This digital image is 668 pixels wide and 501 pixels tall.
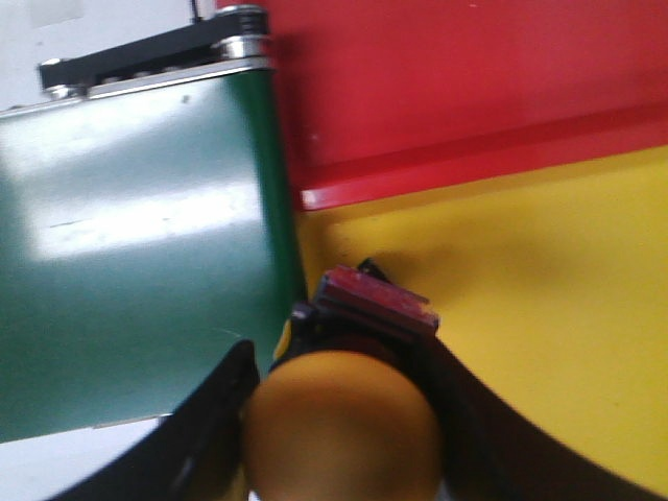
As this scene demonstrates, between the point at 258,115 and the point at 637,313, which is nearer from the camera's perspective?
the point at 258,115

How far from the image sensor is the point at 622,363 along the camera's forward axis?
306mm

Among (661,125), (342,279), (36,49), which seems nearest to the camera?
(342,279)

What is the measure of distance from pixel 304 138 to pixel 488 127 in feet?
0.345

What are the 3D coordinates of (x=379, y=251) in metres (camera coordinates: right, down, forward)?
(0.029, 0.007, 0.303)

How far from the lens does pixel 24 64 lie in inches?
11.63

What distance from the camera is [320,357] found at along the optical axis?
3.50 inches

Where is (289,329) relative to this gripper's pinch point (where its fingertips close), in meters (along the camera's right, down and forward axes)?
(-0.013, -0.010, 0.007)

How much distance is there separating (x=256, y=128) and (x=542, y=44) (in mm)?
172

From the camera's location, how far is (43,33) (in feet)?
0.962

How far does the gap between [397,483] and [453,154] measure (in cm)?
21.7

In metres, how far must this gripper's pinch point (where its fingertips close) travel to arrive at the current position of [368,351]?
0.020

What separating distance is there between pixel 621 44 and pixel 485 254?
0.137m

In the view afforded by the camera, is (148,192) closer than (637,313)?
Yes

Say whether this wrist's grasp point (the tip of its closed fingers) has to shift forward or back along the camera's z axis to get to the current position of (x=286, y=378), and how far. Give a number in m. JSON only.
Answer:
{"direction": "back", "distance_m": 0.029}

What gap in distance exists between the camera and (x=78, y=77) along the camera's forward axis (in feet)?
0.800

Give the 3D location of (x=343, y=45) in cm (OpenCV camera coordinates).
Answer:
(0.7, -10.8, 28.9)

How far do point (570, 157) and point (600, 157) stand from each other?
15mm

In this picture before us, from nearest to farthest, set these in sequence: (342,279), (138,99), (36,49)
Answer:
(342,279)
(138,99)
(36,49)

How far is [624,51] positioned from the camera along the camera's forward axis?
28.7 cm

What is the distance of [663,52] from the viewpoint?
28.6 cm

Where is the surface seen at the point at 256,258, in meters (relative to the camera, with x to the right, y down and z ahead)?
(-0.034, 0.009, 0.236)

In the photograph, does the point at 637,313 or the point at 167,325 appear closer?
the point at 167,325

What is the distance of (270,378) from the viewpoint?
9.0 cm

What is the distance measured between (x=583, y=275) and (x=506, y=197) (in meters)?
0.064

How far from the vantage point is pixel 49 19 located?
292 mm

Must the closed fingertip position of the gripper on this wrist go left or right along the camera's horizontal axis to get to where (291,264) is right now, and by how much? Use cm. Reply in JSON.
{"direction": "left", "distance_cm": 2.1}
